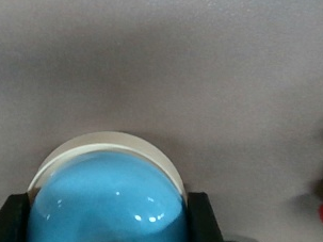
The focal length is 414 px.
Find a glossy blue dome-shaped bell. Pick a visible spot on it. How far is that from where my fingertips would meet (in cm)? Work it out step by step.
Where the fingertips would meet: at (107, 211), depth ≈ 16.4 cm
Glossy blue dome-shaped bell: at (107, 236), depth ≈ 12.4 cm
Forward = object depth - fingertip depth = 12.4 - 16.4 = -4.0 cm
Right of the fingertips ≈ 0.3 cm
Down from the fingertips ≈ -0.7 cm
Distance = √(forward² + right² + down²) = √((-4.0)² + 0.3² + (-0.7)²) = 4.1 cm
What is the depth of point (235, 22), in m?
0.149
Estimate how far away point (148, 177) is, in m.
0.133
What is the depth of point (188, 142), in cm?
15.7
